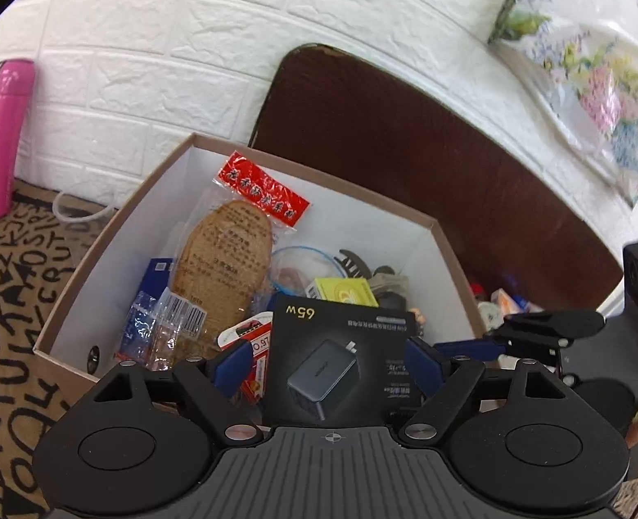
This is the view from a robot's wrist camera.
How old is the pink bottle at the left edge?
Can't tell from the photo.
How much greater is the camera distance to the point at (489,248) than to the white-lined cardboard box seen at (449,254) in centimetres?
9.6
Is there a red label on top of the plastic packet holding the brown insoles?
Yes, there is.
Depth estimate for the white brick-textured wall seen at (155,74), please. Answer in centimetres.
24.3
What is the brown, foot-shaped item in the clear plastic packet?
A shoe insole.
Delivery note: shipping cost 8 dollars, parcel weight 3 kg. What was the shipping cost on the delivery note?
8 dollars.
